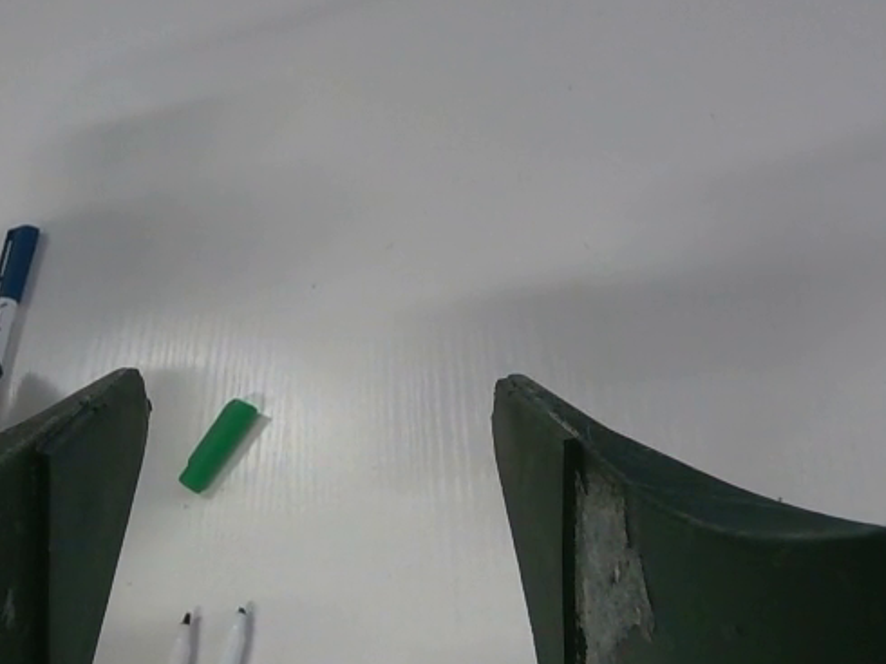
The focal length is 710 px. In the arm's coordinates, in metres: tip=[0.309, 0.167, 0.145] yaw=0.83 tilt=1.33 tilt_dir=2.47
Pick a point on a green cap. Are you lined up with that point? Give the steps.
Green cap: pixel (237, 417)
Going straight down, the gripper lands at: (441, 494)
Error right in the picture ≈ -0.081 m
Error up in the picture ≈ 0.033 m
Picture right, in the arm's axes = (cos(yaw), sin(yaw)) = (cos(0.83), sin(0.83)) = (0.675, 0.738)
Picture up, in the arm's axes = (-sin(yaw), cos(yaw)) = (-0.738, 0.675)
Move = error right × picture right + error up × picture up = -0.081 × (0.675, 0.738) + 0.033 × (-0.738, 0.675) = (-0.079, -0.038) m
Goal = tip + move = (0.309, 0.167) + (-0.079, -0.038) = (0.230, 0.129) m
Length of the move = √((-0.079)² + (-0.038)²) = 0.088 m
Lined up (within 0.02 m)? 0.088 ≥ 0.02, so no
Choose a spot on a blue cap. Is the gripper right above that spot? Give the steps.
Blue cap: pixel (20, 239)
Going straight down, the gripper lands at: (441, 494)
Error right in the picture ≈ -0.207 m
Error up in the picture ≈ 0.135 m
Picture right, in the arm's axes = (cos(yaw), sin(yaw)) = (cos(0.83), sin(0.83)) = (0.675, 0.738)
Picture up, in the arm's axes = (-sin(yaw), cos(yaw)) = (-0.738, 0.675)
Move = error right × picture right + error up × picture up = -0.207 × (0.675, 0.738) + 0.135 × (-0.738, 0.675) = (-0.239, -0.062) m
Goal = tip + move = (0.309, 0.167) + (-0.239, -0.062) = (0.070, 0.105) m
Length of the move = √((-0.239)² + (-0.062)²) = 0.247 m
Lined up (within 0.02 m)? 0.247 ≥ 0.02, so no
